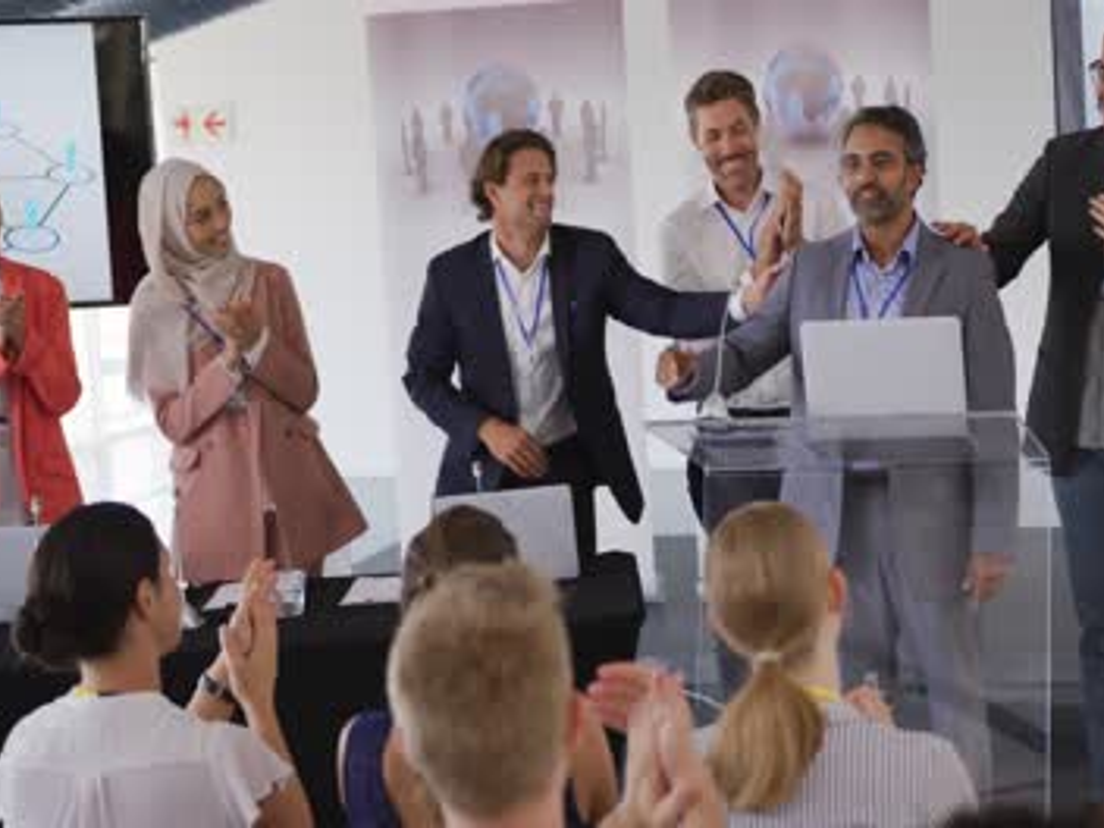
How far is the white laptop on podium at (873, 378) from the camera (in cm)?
362.1
